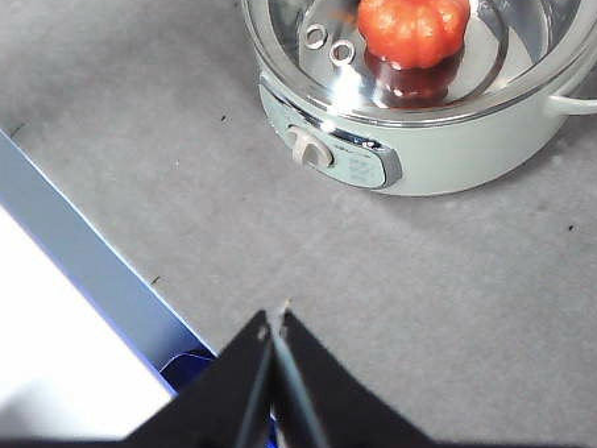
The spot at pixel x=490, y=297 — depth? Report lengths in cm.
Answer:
about 44.9 cm
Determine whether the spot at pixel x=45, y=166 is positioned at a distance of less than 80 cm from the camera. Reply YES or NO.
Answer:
YES
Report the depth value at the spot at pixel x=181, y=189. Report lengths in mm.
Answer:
about 523 mm
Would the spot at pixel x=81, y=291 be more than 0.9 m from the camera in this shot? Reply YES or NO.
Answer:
NO
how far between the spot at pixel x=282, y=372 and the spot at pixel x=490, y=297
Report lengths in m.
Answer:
about 0.370 m
